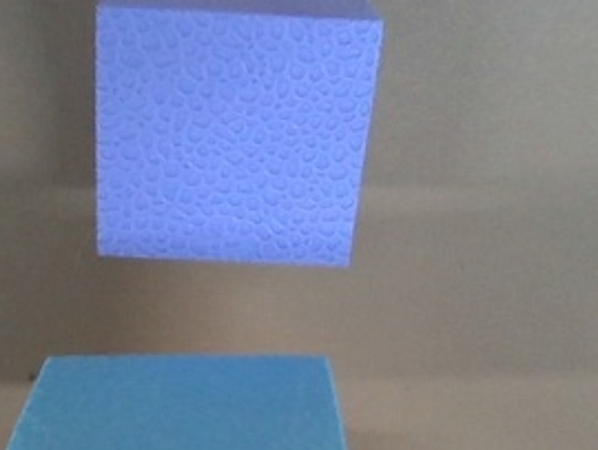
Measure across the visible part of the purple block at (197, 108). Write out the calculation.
True size: about 5.9 cm
Endpoints: (96, 104), (370, 117)
Size in the image = sqrt((370 - 96)^2 + (117 - 104)^2) = 274 px
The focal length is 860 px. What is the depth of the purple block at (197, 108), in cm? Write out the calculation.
Distance = focal length * true size / size in the image = 860 * 5.9 / 274 = 18.5 cm
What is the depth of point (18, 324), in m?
0.284
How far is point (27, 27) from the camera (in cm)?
23.5
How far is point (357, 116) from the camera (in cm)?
18.5
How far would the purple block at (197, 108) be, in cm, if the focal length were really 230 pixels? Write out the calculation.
Distance = focal length * true size / size in the image = 230 * 5.9 / 274 = 5.0 cm
